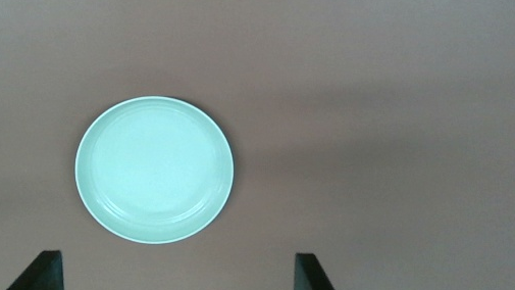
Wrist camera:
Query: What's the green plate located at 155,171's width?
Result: Approx. 20.0 centimeters
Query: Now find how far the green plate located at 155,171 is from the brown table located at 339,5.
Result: Approx. 31.2 centimeters
